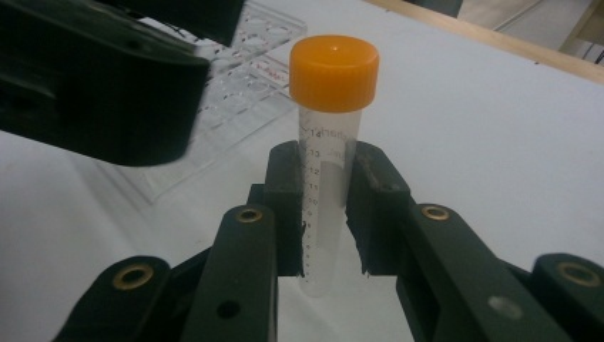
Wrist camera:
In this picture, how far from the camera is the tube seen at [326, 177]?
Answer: 7.9 cm.
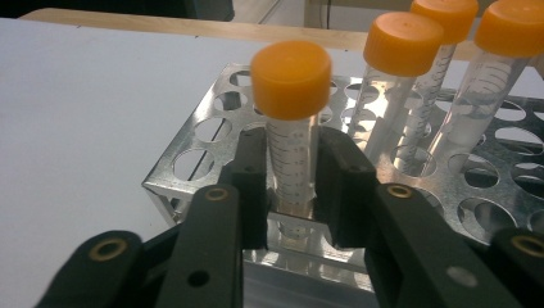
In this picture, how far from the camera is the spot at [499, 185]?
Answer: 10.9 cm.
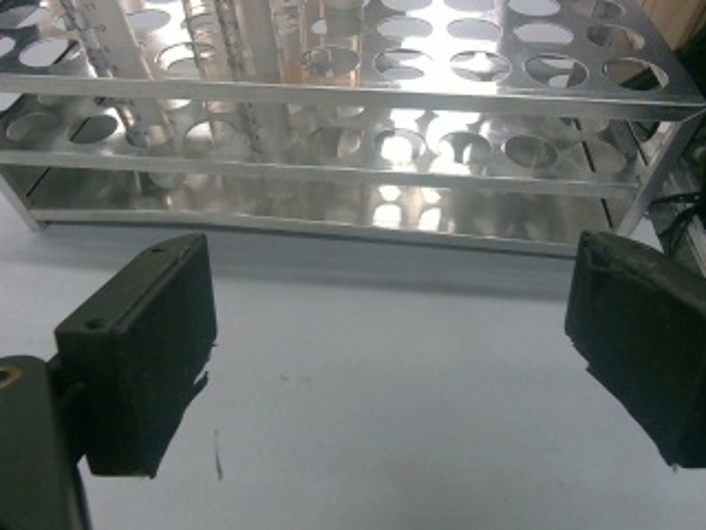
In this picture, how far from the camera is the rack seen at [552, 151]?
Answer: 15.2 cm.
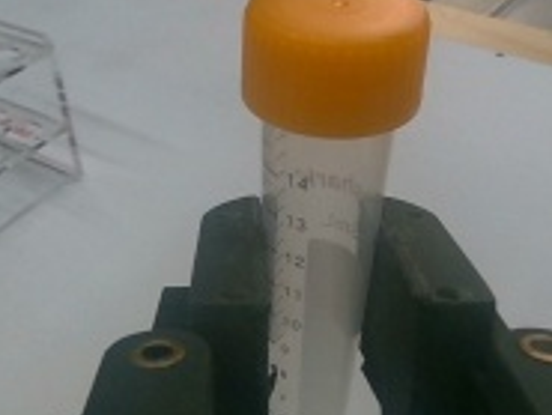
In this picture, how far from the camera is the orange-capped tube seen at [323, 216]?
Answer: 7.4 cm.
